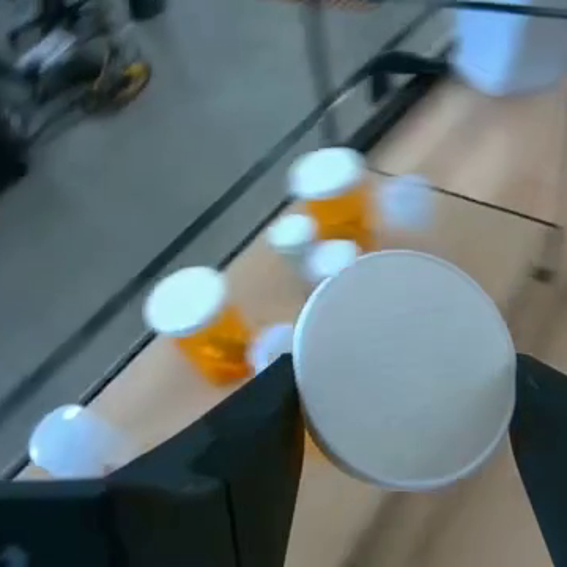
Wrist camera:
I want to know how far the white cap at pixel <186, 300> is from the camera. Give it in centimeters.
28.0 centimeters
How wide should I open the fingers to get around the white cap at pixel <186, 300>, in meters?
0.047 meters
